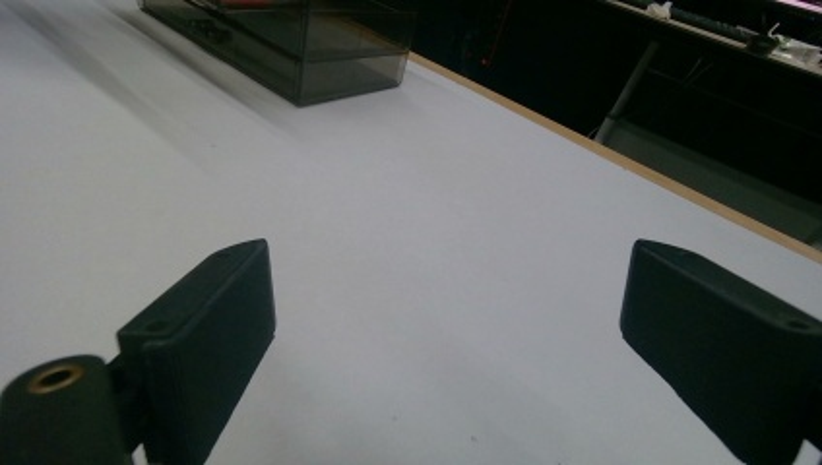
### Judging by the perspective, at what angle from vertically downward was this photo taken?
54°.

